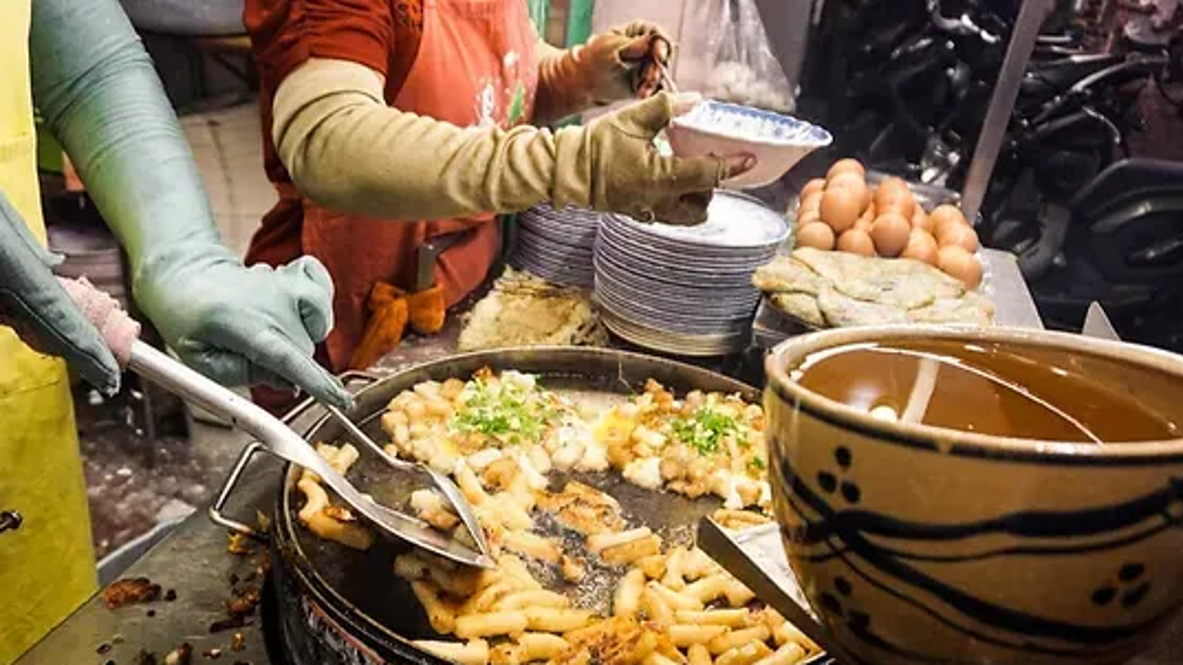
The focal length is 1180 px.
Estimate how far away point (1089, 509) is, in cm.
43.3
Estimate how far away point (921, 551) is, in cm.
44.8
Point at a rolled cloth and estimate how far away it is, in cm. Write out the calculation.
Location: (104, 318)
Endpoints: (64, 278), (131, 357)
Size in the image = √((131 - 64)² + (357 - 278)²) = 104 px
True size ≈ 6.8 cm
Distance = focal length × true size / size in the image = 1180 × 6.8 / 104 = 77.2 cm
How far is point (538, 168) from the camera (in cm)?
102.6
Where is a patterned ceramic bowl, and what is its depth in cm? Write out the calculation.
Location: (745, 139)
Endpoints: (666, 131), (829, 144)
Size in the image = √((829 - 666)² + (144 - 131)²) = 164 px
True size ≈ 15.5 cm
Distance = focal length × true size / size in the image = 1180 × 15.5 / 164 = 111.5 cm
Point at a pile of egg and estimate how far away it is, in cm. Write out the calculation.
Location: (884, 223)
Endpoints: (802, 197), (977, 252)
Size in the image = √((977 - 802)² + (252 - 197)²) = 183 px
True size ≈ 22.9 cm
Distance = focal length × true size / size in the image = 1180 × 22.9 / 183 = 147.7 cm
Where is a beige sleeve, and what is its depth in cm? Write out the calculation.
Location: (399, 153)
Endpoints: (274, 120), (551, 190)
Size in the image = √((551 - 274)² + (190 - 120)²) = 286 px
True size ≈ 24.7 cm
Distance = focal length × true size / size in the image = 1180 × 24.7 / 286 = 101.9 cm
